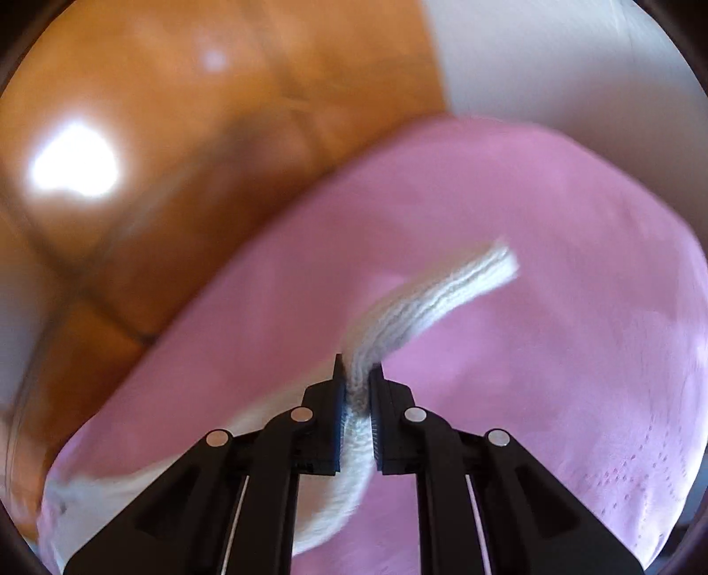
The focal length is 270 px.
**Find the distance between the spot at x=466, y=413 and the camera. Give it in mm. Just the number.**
184

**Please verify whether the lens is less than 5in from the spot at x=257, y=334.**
No.

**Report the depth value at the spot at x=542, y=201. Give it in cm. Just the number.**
27.6

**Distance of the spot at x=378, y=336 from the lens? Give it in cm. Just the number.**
10.8

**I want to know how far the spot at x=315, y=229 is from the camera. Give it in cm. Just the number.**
36.5

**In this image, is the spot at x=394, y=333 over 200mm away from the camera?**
No.

